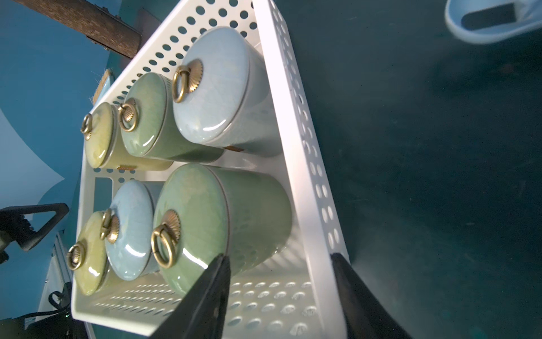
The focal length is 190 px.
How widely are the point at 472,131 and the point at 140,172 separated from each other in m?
0.382

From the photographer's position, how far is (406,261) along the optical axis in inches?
5.15

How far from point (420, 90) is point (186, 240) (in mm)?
185

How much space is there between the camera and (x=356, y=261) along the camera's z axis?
0.147 m

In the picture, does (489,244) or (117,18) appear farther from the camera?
(117,18)

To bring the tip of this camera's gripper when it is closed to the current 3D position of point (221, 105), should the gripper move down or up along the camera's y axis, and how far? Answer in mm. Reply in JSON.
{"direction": "up", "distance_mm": 84}

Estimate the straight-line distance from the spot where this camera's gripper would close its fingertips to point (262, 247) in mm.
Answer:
46

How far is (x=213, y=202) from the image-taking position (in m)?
0.114

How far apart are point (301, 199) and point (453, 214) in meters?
0.107

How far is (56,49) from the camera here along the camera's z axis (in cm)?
49.0

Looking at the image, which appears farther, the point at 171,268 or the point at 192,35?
the point at 192,35

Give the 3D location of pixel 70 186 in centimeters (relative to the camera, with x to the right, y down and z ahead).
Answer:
(-59.5, 6.8, 56.4)

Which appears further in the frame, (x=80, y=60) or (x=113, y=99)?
(x=80, y=60)

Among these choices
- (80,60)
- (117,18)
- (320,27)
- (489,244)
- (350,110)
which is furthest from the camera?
(80,60)

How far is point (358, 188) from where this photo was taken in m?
0.151

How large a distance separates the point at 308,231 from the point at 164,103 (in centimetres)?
14.5

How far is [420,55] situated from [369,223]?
0.122 metres

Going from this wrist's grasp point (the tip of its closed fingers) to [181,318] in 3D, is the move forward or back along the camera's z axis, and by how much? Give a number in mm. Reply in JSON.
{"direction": "back", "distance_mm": 39}

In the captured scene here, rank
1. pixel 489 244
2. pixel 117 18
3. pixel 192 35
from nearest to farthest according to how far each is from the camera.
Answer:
pixel 489 244, pixel 192 35, pixel 117 18

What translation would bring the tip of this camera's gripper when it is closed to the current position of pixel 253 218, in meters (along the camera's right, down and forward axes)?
(-0.017, -0.015, 0.035)

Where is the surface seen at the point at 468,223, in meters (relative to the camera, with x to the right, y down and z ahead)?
(0.122, 0.036, 0.117)

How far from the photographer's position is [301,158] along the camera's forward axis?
0.094 m

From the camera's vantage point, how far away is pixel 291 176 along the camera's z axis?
0.095 m

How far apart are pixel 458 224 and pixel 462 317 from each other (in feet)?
0.167

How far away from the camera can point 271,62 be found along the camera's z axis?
4.32 inches

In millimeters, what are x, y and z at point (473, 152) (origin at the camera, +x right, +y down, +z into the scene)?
(127, -5, 119)

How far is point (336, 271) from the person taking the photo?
0.078m
